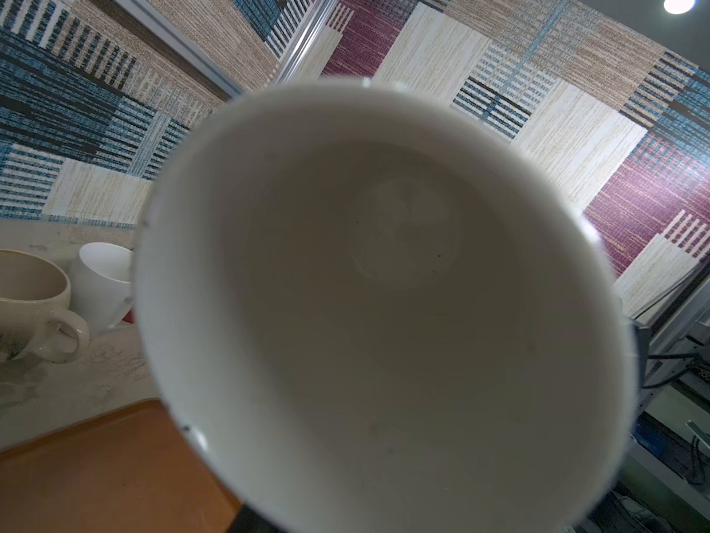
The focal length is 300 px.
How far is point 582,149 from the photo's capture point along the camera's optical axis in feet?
2.079

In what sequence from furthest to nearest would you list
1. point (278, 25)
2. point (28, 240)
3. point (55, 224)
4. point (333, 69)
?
point (333, 69) > point (278, 25) > point (55, 224) > point (28, 240)

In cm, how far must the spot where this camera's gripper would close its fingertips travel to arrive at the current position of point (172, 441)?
36.6

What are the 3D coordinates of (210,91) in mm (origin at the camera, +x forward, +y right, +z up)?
(664, -332, 376)

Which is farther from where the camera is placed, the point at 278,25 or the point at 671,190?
the point at 278,25

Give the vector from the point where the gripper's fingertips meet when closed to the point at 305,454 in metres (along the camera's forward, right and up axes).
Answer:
(-0.017, -0.010, 0.002)

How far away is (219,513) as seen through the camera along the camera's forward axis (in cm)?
32.8

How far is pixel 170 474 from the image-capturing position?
12.83 inches

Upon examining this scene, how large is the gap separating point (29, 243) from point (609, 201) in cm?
105.4

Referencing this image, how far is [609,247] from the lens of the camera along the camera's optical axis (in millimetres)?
636

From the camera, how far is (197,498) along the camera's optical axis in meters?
0.326

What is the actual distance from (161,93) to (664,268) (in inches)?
41.95

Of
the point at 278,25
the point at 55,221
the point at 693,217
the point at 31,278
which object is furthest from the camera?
the point at 278,25

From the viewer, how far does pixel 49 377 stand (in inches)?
12.74

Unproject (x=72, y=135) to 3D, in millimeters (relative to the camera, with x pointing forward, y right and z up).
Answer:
(501, -494, 215)

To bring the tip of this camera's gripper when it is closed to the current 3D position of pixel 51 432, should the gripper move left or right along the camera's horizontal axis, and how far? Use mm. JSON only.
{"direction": "left", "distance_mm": 283}

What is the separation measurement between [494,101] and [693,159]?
1.268 feet

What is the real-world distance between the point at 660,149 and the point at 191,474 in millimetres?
945

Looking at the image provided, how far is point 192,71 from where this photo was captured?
0.601 meters

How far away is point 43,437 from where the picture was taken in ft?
0.893

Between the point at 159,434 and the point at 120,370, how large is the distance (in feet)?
0.333

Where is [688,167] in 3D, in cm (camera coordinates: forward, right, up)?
(59.7, 65.2, 18.2)

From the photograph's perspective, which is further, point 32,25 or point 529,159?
point 529,159

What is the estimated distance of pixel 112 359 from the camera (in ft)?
1.280

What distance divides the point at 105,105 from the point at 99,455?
53.3 cm

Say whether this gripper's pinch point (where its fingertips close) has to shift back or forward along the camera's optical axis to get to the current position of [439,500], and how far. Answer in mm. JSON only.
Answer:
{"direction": "back", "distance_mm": 28}
